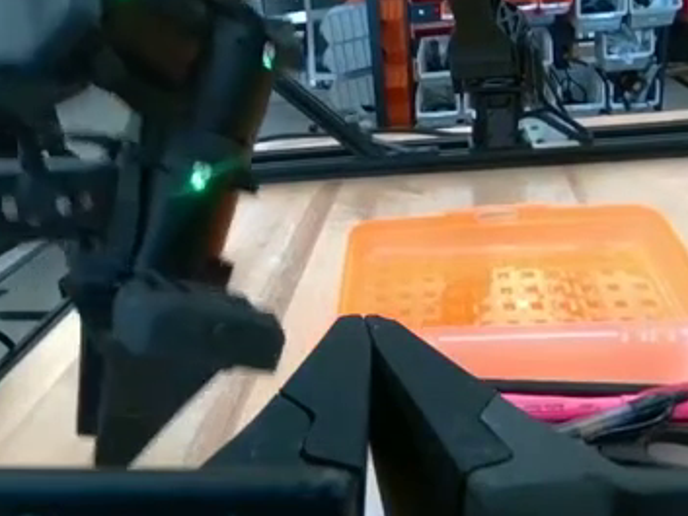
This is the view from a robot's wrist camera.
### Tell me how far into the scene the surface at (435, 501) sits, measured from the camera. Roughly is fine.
7 centimeters

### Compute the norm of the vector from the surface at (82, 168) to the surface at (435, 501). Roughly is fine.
21 centimeters

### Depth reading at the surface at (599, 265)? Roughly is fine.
46 centimeters

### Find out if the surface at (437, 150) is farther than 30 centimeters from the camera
yes

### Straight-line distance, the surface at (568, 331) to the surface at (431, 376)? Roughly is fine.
32 centimeters

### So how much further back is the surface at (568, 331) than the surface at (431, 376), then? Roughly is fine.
29 centimeters

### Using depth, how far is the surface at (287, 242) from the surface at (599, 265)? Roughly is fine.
26 centimeters

